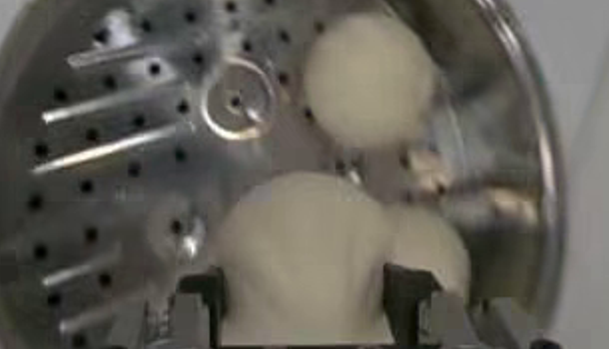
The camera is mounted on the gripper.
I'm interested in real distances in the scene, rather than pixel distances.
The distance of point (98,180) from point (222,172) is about 65 mm.
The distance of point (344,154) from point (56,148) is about 159 mm.
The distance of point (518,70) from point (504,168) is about 57 mm.
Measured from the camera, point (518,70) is 361 mm away.
